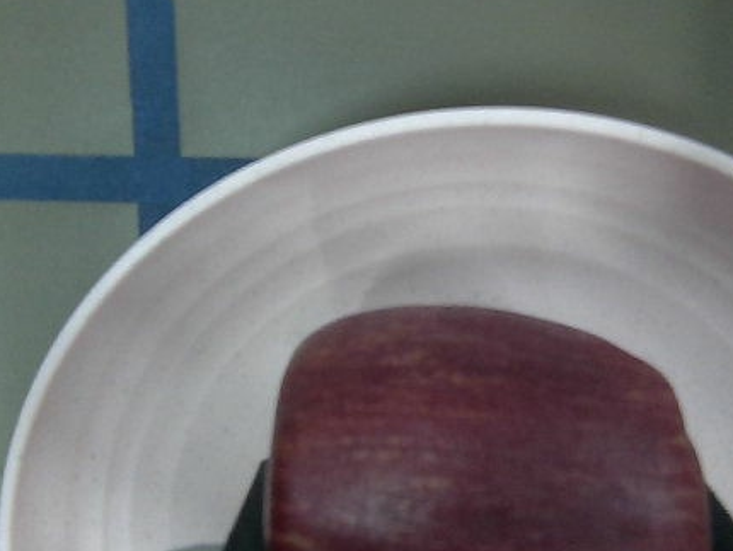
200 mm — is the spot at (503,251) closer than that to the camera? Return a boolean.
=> True
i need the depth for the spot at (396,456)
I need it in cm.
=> 10.5 cm.
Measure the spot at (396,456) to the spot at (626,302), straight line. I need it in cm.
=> 7.3 cm.
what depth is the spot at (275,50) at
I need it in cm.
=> 16.2 cm.
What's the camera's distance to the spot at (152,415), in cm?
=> 17.0 cm.
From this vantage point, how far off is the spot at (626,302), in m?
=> 0.157 m.
